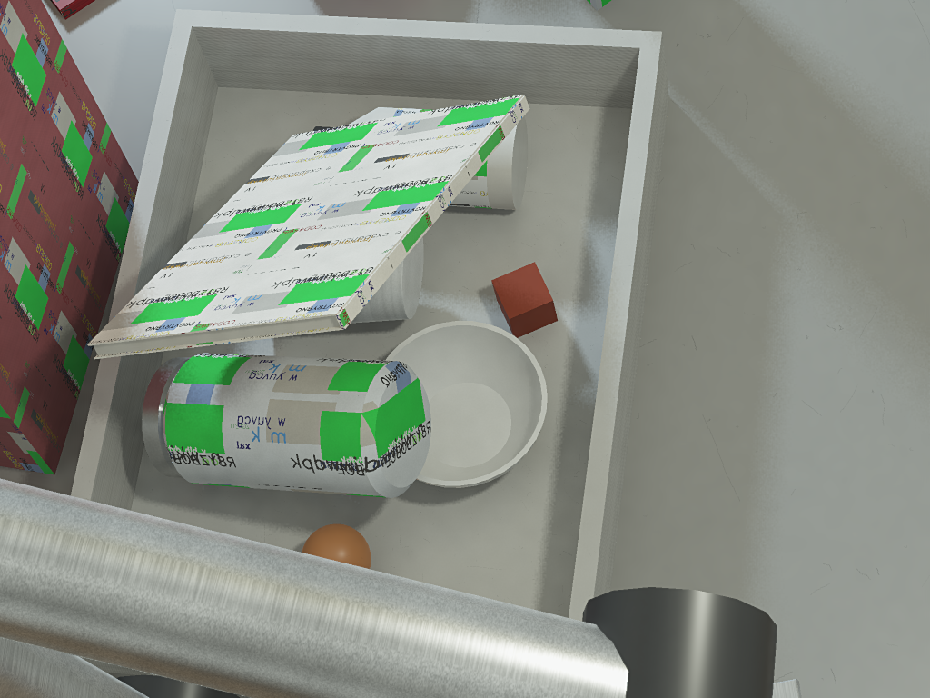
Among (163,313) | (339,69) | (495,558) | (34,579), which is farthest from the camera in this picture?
(339,69)

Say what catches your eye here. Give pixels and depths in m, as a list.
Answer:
- bowl (475, 400): 1.401 m
- cube (524, 300): 1.398 m

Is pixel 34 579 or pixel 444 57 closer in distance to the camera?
pixel 34 579

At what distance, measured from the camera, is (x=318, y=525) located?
1.386 m

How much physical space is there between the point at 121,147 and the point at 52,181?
163 millimetres

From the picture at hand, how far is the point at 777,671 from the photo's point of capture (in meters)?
1.316

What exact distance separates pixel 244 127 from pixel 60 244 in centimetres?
17.5

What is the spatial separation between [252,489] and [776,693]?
43.0 centimetres

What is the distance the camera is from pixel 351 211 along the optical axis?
1287 mm

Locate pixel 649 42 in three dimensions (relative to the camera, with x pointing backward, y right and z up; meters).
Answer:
(-1.408, 0.109, 0.182)

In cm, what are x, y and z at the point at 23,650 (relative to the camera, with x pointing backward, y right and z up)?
(-104.3, -19.4, -13.2)

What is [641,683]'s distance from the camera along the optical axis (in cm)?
84.0

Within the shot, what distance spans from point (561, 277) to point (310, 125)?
19.6 cm

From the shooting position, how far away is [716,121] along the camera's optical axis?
1.466 m

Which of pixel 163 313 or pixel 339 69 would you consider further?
pixel 339 69

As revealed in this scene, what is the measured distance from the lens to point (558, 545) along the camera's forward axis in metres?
1.361

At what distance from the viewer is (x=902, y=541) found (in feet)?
4.389

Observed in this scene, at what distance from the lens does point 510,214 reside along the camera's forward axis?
4.773 feet
